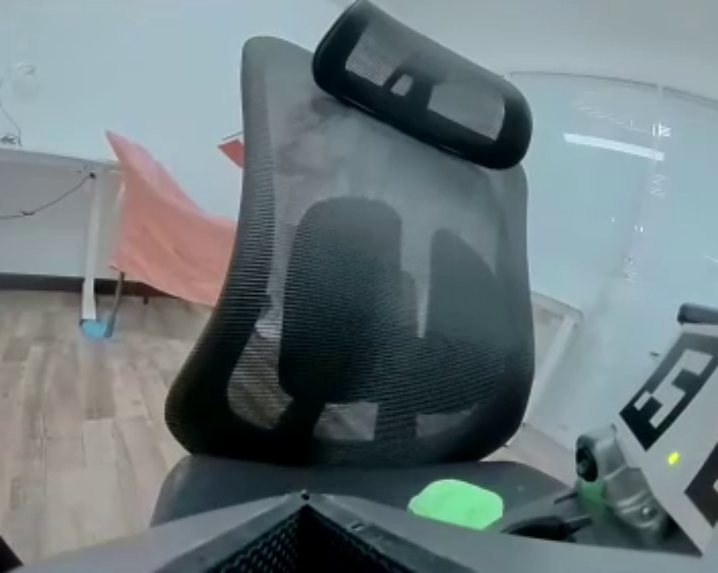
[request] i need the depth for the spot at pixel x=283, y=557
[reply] 6.7 cm.
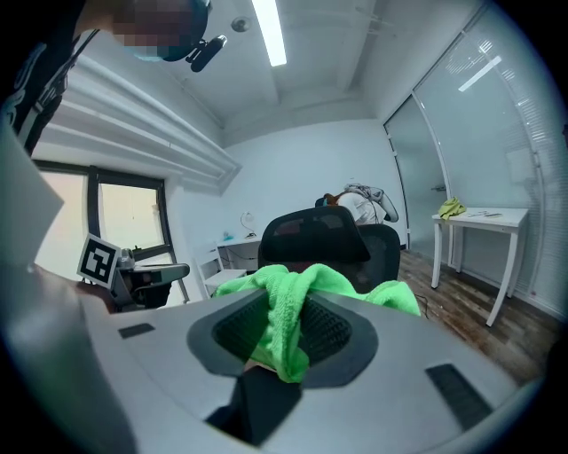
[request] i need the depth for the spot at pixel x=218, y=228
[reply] 210.2 cm.
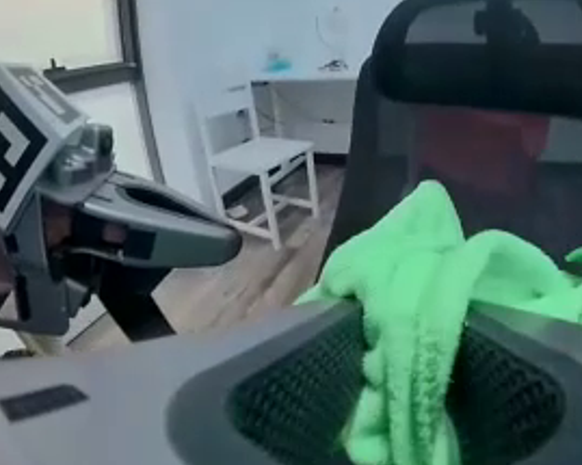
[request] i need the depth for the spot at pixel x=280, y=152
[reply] 163.3 cm.
